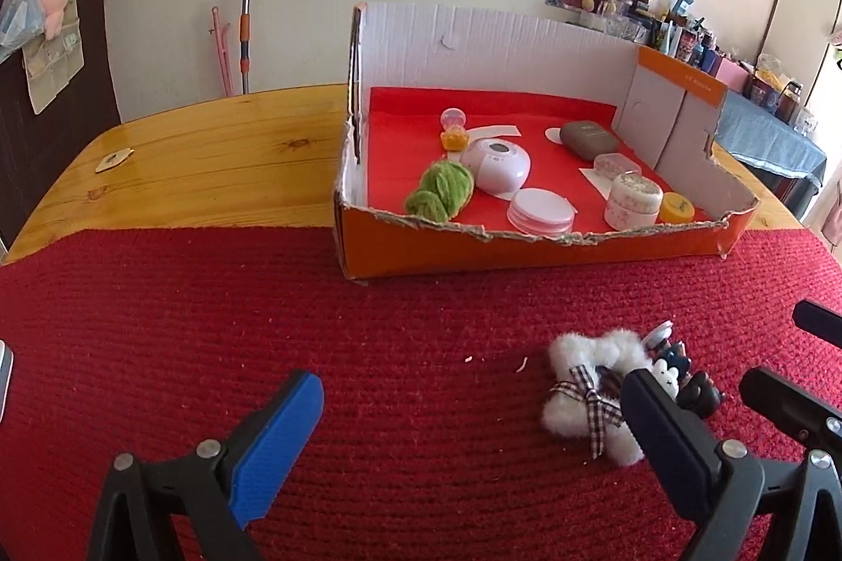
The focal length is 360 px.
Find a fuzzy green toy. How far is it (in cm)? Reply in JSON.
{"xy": [445, 189], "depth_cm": 17.5}
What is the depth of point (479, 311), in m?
0.166
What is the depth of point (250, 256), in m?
0.168
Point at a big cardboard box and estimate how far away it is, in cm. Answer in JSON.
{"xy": [667, 104], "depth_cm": 27.5}
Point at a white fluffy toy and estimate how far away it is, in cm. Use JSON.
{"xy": [579, 409], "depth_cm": 12.4}
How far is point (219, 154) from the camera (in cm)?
24.4
